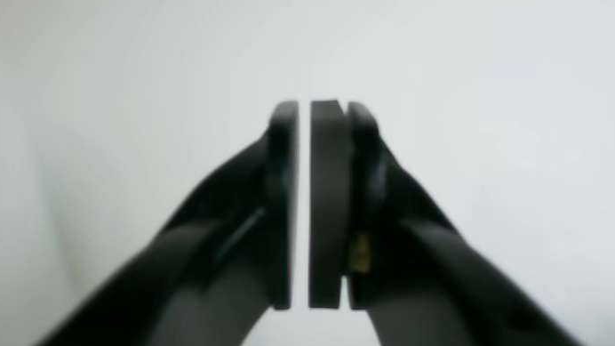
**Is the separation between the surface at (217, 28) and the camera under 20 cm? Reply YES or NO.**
NO

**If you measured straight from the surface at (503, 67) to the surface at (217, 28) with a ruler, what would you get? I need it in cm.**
About 18.3 cm

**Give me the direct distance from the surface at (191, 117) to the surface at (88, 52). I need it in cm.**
About 7.0 cm

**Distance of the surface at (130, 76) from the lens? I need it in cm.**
About 28.9 cm

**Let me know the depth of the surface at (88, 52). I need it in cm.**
About 28.5 cm

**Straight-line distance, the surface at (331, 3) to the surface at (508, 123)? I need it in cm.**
About 14.0 cm

